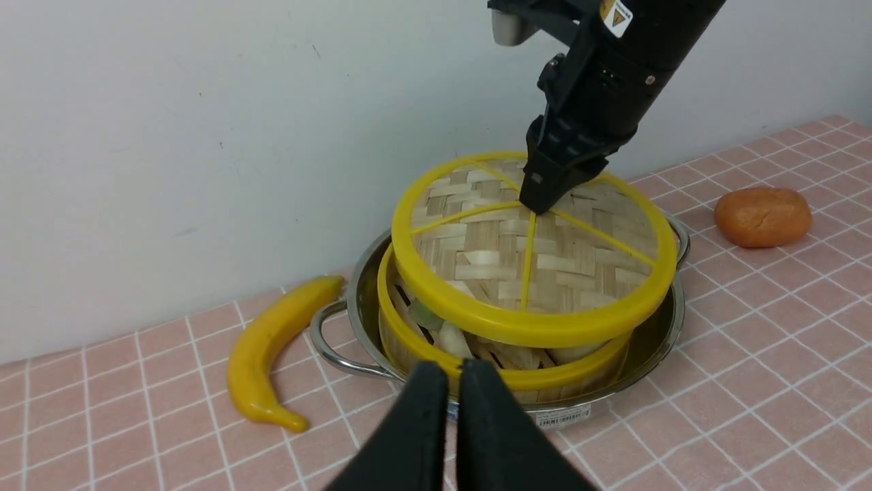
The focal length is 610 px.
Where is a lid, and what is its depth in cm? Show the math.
Pixel: (549, 280)
Opposite edges: (393, 220), (669, 284)
Apparent size = sqrt((669 - 393)**2 + (284 - 220)**2) = 283 px
Real size ~ 20.6 cm
Depth = focal length * real size / apparent size = 610 * 20.6 / 283 = 44.4 cm
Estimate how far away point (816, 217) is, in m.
0.676
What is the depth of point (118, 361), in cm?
56.6
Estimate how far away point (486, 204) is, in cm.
48.1
